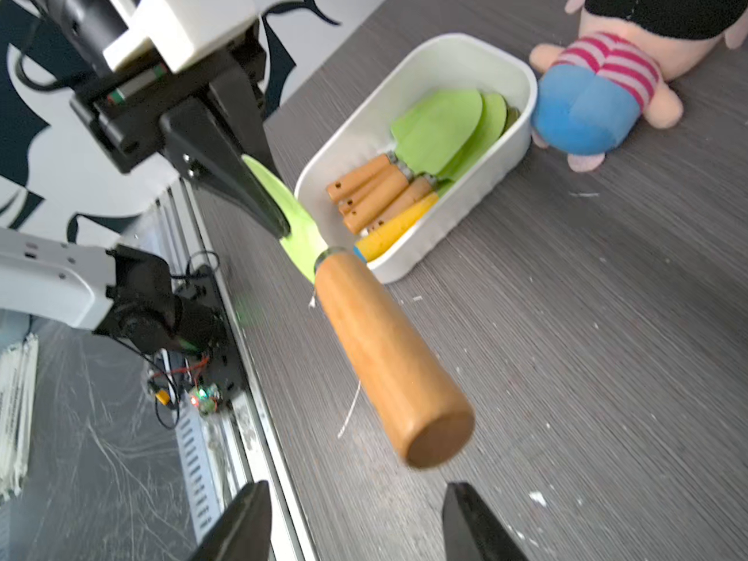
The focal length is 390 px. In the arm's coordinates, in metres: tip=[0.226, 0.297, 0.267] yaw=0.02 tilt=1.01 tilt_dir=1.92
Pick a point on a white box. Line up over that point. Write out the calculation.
White box: at (455, 60)
Going straight down, the gripper lands at: (518, 493)
Error right in the picture: about 0.007 m (as if seen from straight overhead; perspective puts the point's pixel left of the landing spot)
Error up in the picture: about 0.385 m
Picture right, in the arm's axes = (cos(yaw), sin(yaw)) = (cos(0.02), sin(0.02)) = (1.000, 0.020)
Picture up, in the arm's axes = (-sin(yaw), cos(yaw)) = (-0.020, 1.000)
Move = error right * picture right + error up * picture up = 0.007 * (1.000, 0.020) + 0.385 * (-0.020, 1.000) = (-0.001, 0.385) m
Target = tip + move = (0.226, 0.297) + (-0.001, 0.385) = (0.225, 0.682) m
Length of the move = sqrt((-0.001)^2 + 0.385^2) = 0.385 m
Lined up before moving (within 0.02 m)? 0.385 >= 0.02, so no
